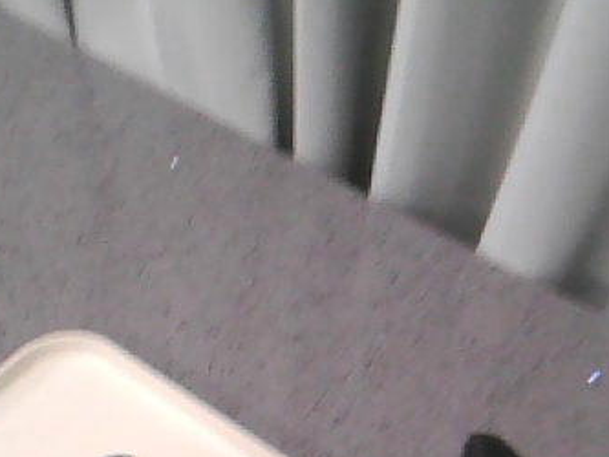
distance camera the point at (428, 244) About 57.6 cm from the camera.
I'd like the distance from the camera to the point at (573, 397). About 50.1 cm from the camera.
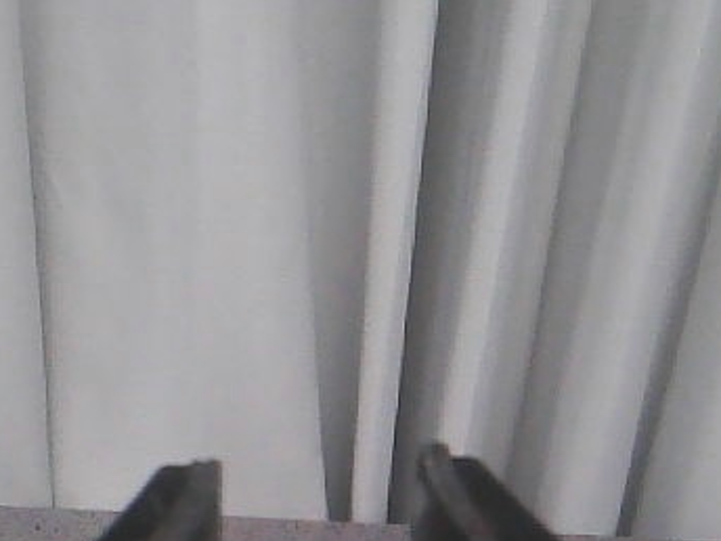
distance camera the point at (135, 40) About 62.0 cm from the camera.
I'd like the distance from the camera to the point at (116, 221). About 65.8 cm from the camera.
